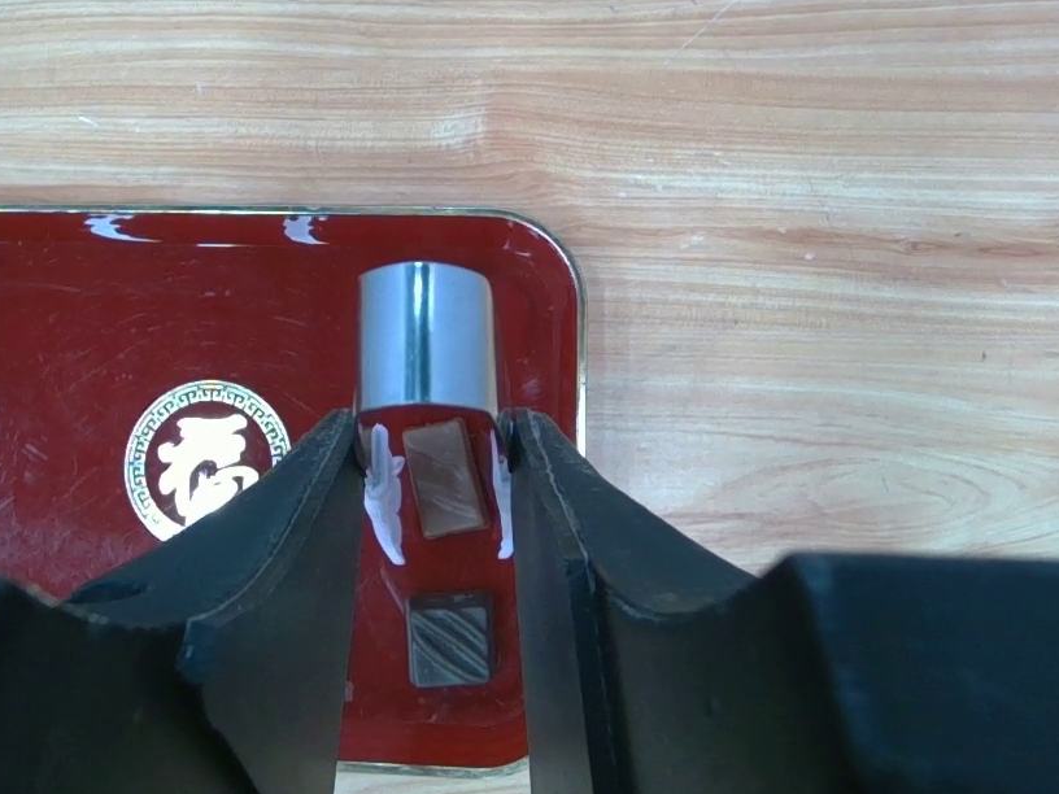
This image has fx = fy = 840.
Q: If the two vertical halves of the frame changed places, would the part of the red tray at pixel 5,322 be found to the left of the centre line?
(a) no (b) yes
A: a
Q: Suppose the red tray at pixel 5,322 gets flicked horizontally so it crosses the whole picture before leaving. Does it go left or right?
(a) left (b) right
A: b
